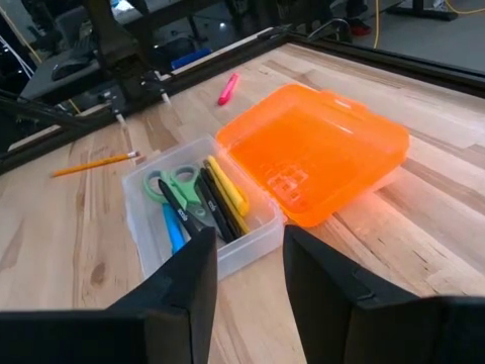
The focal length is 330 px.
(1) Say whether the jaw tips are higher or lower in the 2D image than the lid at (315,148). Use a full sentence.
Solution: The jaw tips are lower in the 2D image.
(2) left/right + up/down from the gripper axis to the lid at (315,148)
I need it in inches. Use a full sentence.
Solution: To line the gripper up with the lid at (315,148) in its own frame, it should move 4.1in to the right and 1.7in down.
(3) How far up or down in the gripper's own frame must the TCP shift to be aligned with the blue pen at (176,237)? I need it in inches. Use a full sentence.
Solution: The up/down move of the end effector in its own frame that lines it up with the blue pen at (176,237) is 4.5in down.
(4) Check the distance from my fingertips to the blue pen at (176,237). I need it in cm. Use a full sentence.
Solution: The Euclidean distance from the gripper fingertips to the blue pen at (176,237) is 23.3cm.
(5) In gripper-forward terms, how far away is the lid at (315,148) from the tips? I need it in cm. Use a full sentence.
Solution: Projected onto the approach axis, the distance from the fingertips to the lid at (315,148) comes to 27.8cm.
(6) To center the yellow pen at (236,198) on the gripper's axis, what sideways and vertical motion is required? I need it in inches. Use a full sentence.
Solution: To line the gripper up with the yellow pen at (236,198) in its own frame, it should move 0.4in to the right and 3.3in down.
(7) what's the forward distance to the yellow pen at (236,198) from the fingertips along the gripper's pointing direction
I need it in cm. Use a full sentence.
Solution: Moving straight along its axis, the tool tip reaches the level of the yellow pen at (236,198) after 22.5cm.
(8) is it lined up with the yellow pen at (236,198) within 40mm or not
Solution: no
